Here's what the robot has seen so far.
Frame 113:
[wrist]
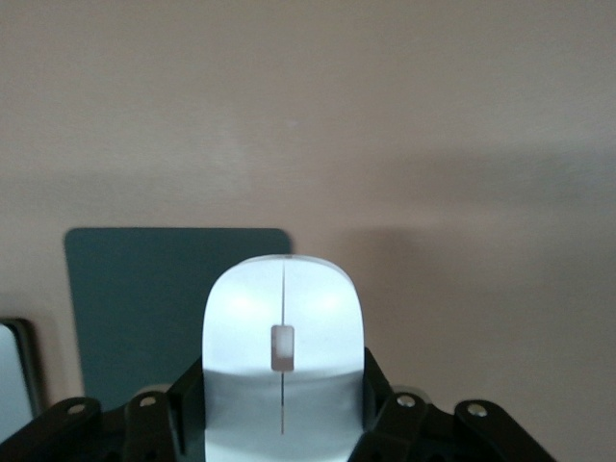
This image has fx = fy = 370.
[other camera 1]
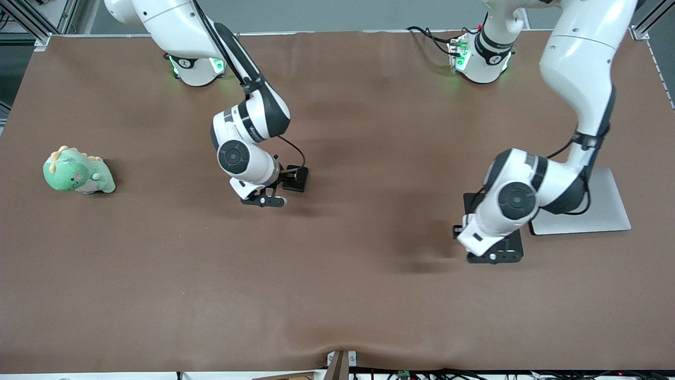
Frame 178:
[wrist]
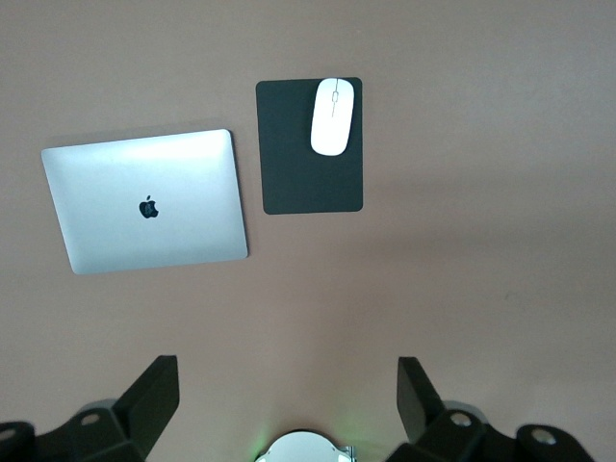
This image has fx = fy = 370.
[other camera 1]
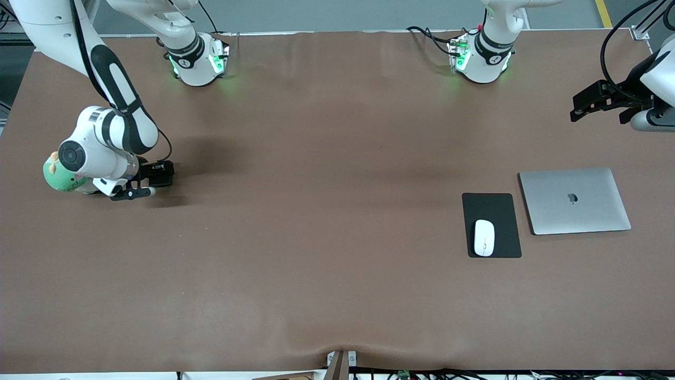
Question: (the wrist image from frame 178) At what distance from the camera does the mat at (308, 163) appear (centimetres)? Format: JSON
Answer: {"value_cm": 59.9}

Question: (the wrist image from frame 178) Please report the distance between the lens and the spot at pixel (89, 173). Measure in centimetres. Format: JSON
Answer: {"value_cm": 59.6}

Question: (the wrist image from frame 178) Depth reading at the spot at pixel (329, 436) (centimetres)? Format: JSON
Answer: {"value_cm": 72.6}

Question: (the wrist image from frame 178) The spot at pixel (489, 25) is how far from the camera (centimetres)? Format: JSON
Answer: {"value_cm": 55.5}

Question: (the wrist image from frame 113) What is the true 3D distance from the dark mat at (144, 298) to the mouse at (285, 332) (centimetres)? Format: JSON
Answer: {"value_cm": 16.7}

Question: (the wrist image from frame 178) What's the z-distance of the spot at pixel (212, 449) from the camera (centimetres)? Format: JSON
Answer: {"value_cm": 72.9}

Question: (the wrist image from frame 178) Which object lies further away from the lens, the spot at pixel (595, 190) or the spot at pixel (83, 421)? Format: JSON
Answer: {"value": "spot at pixel (595, 190)"}

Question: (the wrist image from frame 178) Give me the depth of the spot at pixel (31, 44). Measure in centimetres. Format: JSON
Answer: {"value_cm": 55.6}

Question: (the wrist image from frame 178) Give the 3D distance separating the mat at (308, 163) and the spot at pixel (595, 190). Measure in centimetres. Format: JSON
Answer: {"value_cm": 48.0}

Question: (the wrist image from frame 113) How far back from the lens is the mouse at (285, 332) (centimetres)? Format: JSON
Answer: {"value_cm": 12.4}

